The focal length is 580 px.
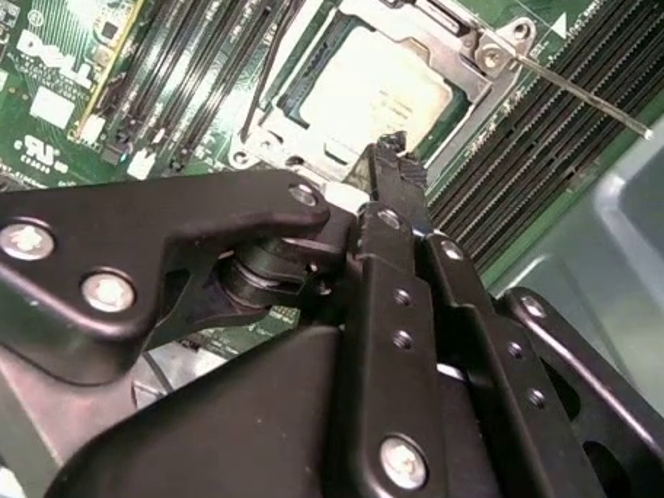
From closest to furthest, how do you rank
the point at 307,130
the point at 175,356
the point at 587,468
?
the point at 587,468
the point at 307,130
the point at 175,356

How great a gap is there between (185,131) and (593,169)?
0.504 feet

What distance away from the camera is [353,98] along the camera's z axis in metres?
0.195

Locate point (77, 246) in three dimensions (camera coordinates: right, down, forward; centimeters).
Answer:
(-3.3, 0.0, 7.6)

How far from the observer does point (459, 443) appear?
0.274ft

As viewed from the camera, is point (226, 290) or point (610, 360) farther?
point (610, 360)

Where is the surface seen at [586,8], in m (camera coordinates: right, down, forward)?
(0.084, -0.080, 0.184)

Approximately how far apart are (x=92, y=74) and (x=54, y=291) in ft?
0.517

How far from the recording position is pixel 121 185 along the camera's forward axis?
9.1cm

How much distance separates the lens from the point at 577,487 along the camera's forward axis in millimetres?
75

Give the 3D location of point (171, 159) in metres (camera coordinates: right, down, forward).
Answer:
(-0.059, -0.033, 0.210)

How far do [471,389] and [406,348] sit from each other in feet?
0.055

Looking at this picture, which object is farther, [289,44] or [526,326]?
[289,44]

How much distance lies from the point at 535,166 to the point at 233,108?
11.3cm

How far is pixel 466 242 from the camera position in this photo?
233 mm

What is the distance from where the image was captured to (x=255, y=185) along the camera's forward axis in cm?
11.1

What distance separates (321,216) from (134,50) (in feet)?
0.378

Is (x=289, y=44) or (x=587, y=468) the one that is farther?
(x=289, y=44)

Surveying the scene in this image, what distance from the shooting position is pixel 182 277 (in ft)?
0.325

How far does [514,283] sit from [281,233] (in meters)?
0.155

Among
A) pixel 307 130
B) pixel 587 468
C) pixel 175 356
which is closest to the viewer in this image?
pixel 587 468

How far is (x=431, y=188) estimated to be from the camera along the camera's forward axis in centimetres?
22.2

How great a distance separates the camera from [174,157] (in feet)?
0.690
